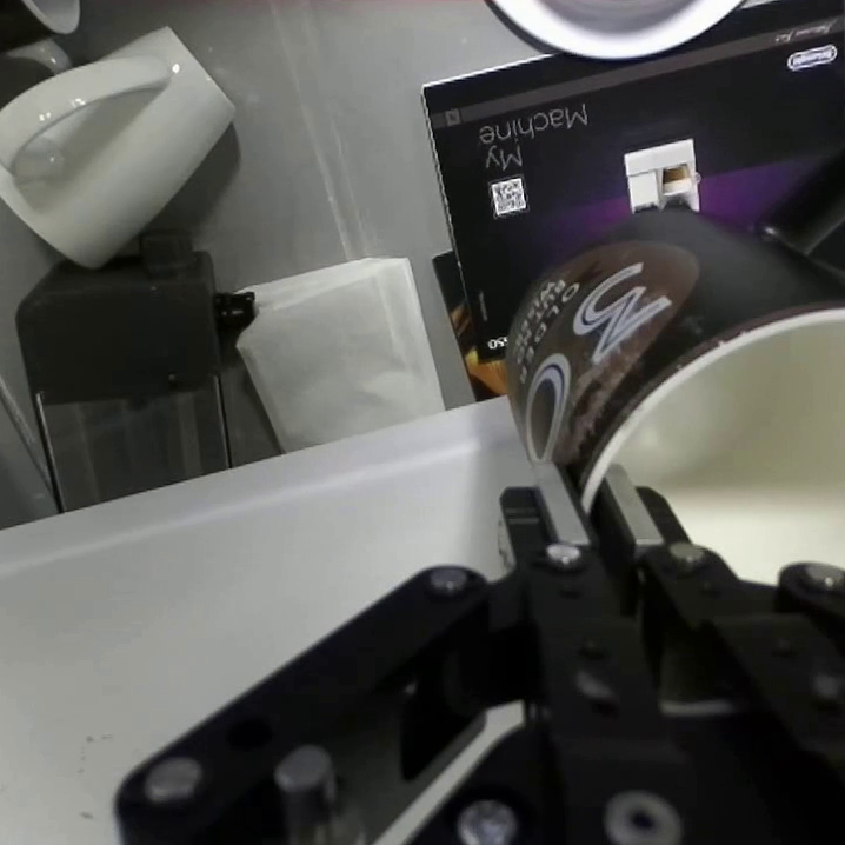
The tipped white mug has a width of 0.10 metres.
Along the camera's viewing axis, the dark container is 0.37 metres out.
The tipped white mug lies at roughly 0.35 metres from the camera.
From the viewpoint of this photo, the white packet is 0.43 metres away.
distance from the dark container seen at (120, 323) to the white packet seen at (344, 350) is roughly 0.11 metres
